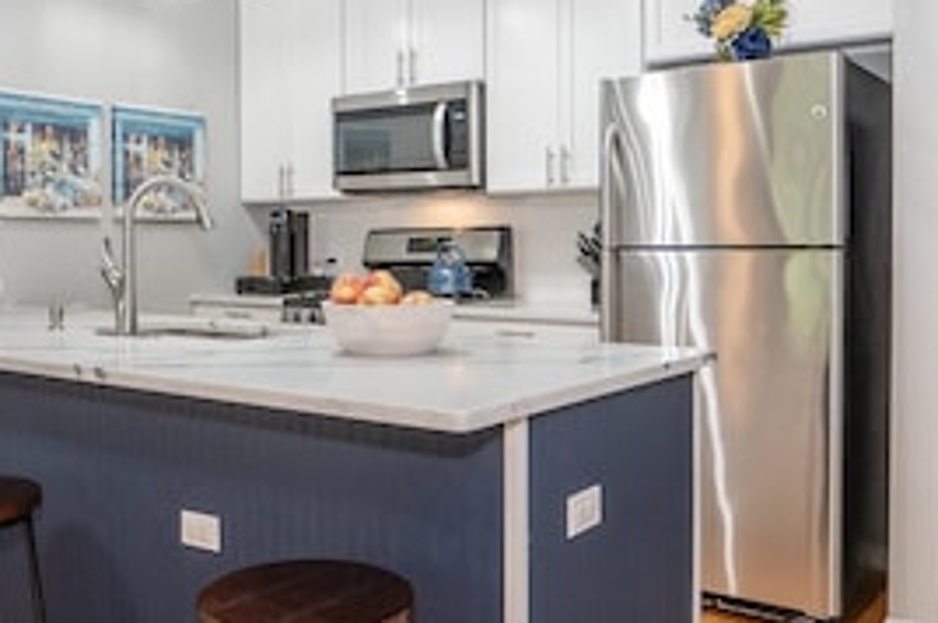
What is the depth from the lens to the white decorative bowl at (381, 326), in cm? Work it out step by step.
Opposite edges: (328, 331), (451, 320)
Real span parallel to the image plane ≈ 27.2 cm
Apparent span = √((451 - 328)² + (331 - 320)²) = 123 px
Focal length ≈ 1060 px
Distance from the camera = focal length · real span / apparent span = 1060 · 27.2 / 123 = 234.4 cm
